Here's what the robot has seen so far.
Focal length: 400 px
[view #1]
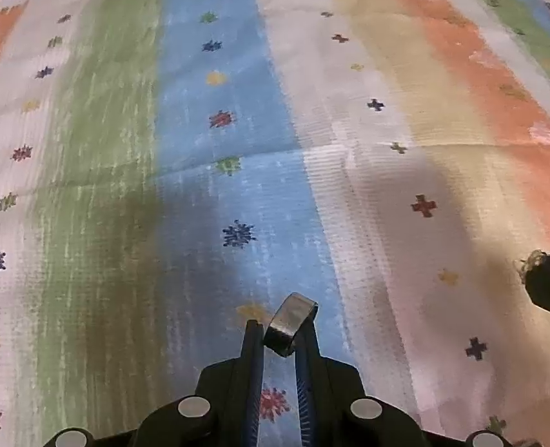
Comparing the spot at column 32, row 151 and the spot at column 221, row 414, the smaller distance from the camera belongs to the spot at column 221, row 414.
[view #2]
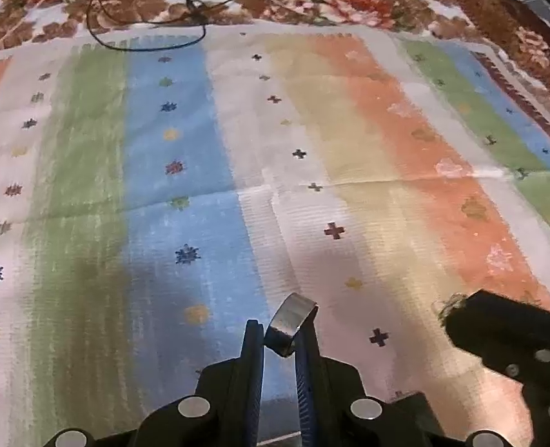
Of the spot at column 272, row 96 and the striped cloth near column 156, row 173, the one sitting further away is the spot at column 272, row 96.
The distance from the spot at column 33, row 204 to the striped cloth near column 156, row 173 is 0.14 m.
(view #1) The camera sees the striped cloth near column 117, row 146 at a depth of 0.31 m.
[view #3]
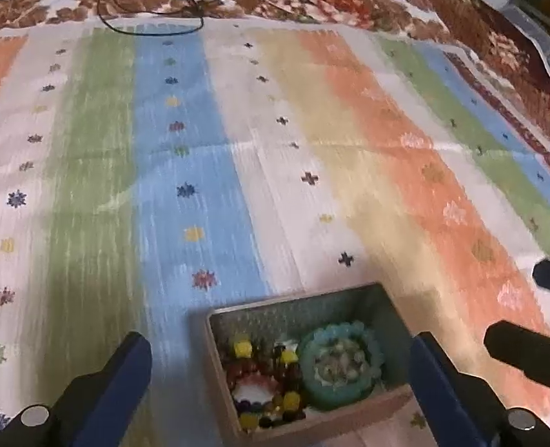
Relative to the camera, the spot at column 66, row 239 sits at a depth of 0.34 m.
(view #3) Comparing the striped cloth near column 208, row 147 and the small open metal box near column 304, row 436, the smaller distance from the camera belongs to the small open metal box.
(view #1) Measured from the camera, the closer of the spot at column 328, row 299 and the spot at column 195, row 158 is the spot at column 328, row 299.
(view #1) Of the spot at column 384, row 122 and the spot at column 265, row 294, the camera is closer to the spot at column 265, row 294.
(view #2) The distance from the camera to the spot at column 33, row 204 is 0.36 m.
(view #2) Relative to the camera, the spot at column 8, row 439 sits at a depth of 0.21 m.
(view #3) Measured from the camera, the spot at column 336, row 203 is 0.44 m away.
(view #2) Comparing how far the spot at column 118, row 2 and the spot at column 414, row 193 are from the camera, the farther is the spot at column 118, row 2.
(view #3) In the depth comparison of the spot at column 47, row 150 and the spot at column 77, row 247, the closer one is the spot at column 77, row 247.
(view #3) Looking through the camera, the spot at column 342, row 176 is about 0.47 m away.
